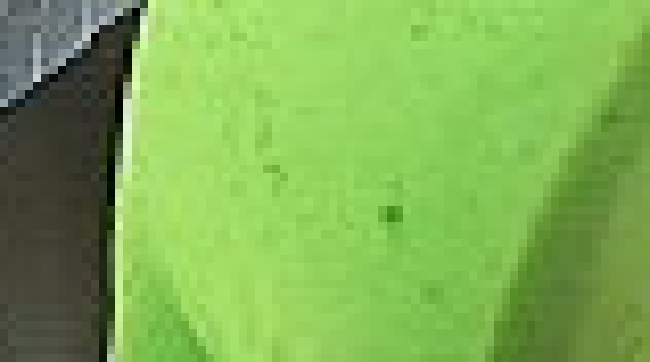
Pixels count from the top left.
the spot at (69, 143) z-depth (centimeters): 41.6
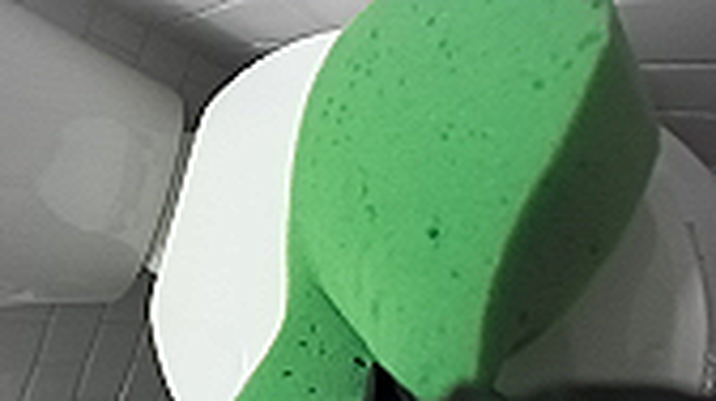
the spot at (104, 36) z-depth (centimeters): 57.0
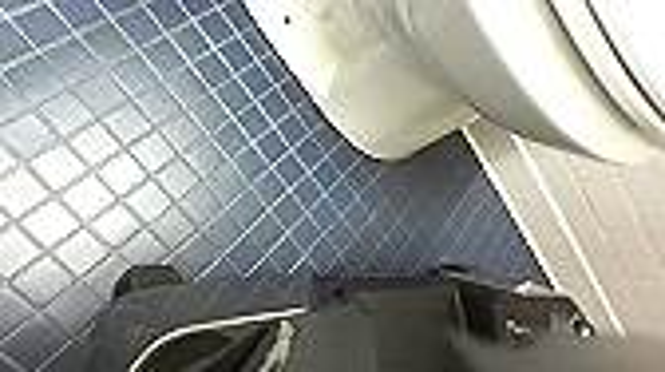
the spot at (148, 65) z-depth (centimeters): 54.6
